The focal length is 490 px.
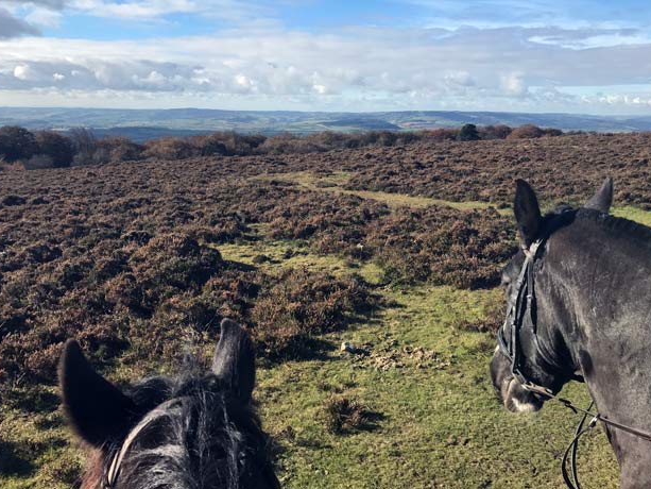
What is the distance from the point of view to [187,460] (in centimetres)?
138

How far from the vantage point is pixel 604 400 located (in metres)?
2.42

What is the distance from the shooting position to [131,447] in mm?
1514

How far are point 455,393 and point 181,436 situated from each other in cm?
530

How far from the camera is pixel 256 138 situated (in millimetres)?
46017

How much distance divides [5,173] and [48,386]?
1126 inches

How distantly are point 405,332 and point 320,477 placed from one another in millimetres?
3597

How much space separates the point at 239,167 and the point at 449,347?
2522cm

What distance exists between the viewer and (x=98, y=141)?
1690 inches

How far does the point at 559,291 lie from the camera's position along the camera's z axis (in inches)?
102

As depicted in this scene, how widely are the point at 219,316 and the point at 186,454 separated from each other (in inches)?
292

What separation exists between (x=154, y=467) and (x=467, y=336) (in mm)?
6974

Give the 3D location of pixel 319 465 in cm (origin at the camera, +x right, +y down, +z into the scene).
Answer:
(-6, 221, 493)

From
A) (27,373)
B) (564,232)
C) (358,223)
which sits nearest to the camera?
(564,232)

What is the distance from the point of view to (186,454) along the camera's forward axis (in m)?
1.40

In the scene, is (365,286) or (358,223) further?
(358,223)

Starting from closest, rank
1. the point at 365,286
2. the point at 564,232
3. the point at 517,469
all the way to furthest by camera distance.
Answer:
the point at 564,232, the point at 517,469, the point at 365,286

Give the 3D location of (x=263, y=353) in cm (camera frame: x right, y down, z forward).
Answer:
(-91, 161, 729)

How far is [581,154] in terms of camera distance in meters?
27.1

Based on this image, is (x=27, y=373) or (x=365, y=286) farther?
(x=365, y=286)

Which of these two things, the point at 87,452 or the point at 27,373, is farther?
the point at 27,373

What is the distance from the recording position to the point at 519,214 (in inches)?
105

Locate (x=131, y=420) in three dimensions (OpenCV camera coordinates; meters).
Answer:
(-0.65, 0.59, 1.66)
